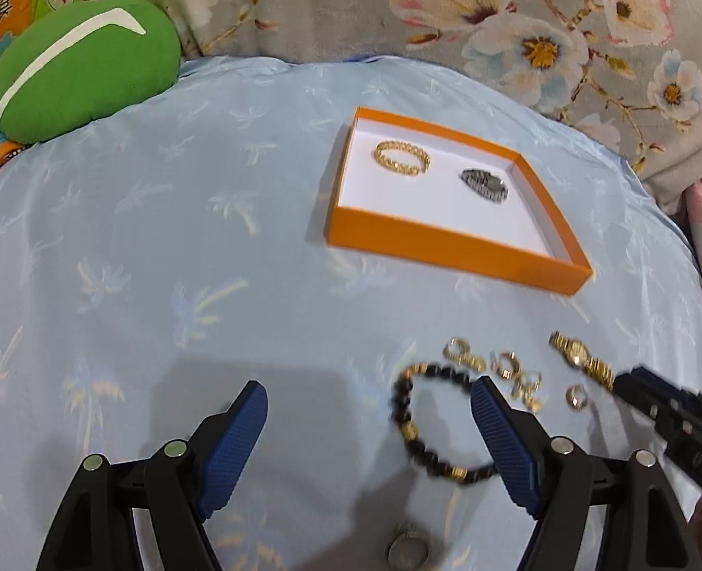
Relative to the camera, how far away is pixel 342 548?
0.097m

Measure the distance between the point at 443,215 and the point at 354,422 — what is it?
0.187 meters

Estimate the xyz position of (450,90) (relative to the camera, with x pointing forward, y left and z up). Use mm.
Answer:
(402, -145, 295)

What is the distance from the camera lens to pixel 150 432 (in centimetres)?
11.2

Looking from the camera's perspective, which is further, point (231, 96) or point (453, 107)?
point (453, 107)

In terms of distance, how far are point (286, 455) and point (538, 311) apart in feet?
0.632

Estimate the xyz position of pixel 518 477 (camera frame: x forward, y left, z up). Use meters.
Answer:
(0.066, -0.045, -0.051)

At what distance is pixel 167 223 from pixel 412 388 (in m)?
0.192

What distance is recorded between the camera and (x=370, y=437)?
0.434 ft

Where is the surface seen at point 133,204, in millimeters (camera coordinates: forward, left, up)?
(205, 172, 64)

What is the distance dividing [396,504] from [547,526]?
0.285 feet

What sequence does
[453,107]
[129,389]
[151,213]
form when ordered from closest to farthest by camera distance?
[129,389]
[151,213]
[453,107]

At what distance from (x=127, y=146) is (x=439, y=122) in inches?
15.09

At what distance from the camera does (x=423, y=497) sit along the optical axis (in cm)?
11.7

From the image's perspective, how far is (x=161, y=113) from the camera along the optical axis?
31.0 cm

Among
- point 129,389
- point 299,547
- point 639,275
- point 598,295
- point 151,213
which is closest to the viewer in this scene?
point 299,547

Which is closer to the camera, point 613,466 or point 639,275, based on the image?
point 613,466

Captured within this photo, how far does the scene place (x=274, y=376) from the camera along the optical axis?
144 millimetres

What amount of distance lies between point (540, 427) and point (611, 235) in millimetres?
387

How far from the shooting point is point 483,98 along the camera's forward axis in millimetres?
413

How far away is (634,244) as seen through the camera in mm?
305

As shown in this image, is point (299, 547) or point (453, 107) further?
point (453, 107)

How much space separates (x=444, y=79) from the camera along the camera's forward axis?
420mm
